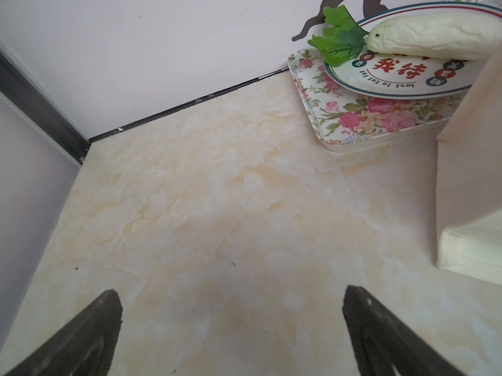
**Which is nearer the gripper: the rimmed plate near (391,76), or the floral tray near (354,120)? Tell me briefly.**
It would be the floral tray.

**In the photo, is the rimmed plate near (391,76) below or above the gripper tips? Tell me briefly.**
In the photo, the rimmed plate near (391,76) is above the gripper tips.

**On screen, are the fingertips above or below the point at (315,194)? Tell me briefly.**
The fingertips appear below the point at (315,194) in the picture.

